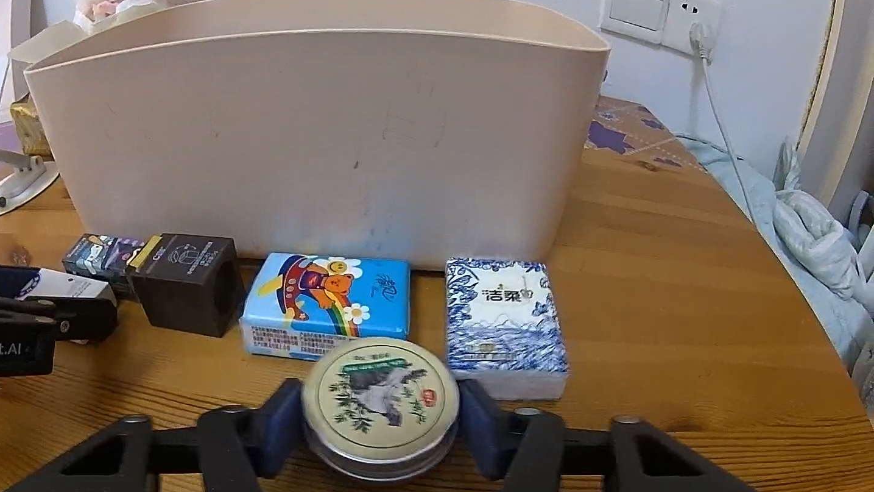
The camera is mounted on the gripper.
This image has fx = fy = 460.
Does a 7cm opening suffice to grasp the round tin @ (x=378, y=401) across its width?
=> yes
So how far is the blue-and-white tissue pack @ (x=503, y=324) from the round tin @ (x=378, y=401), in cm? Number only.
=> 6.6
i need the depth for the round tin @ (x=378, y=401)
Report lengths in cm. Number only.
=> 12.8
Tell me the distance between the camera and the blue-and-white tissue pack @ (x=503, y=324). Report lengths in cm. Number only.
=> 17.0
